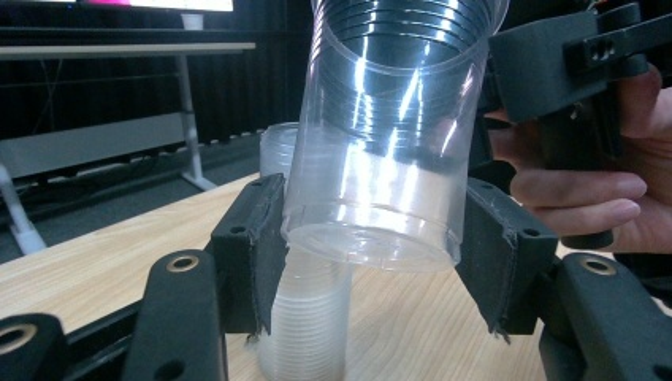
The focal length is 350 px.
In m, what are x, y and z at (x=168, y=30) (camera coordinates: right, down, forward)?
(-0.506, -0.484, 1.034)

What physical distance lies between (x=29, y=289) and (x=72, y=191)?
1.68 m

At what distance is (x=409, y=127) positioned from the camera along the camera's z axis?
79mm

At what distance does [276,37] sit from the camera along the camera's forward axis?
1.34 meters

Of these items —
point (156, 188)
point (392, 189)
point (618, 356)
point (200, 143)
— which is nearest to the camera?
point (618, 356)

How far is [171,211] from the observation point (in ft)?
1.54

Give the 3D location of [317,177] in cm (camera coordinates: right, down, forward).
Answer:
(-0.4, -0.3, 8.1)

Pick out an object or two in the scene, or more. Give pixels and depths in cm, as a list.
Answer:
- cup (381, 159): 7.8 cm

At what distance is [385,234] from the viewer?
7.6cm

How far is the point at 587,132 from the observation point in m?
0.17

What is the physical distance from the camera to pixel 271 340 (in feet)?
0.76

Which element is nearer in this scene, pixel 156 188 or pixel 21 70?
pixel 21 70

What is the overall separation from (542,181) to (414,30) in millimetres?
133

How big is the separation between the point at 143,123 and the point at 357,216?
179.1cm

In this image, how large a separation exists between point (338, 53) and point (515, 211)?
0.186 feet

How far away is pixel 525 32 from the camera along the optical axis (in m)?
0.09

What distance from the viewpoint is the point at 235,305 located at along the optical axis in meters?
0.07

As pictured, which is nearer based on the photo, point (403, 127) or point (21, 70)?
point (403, 127)
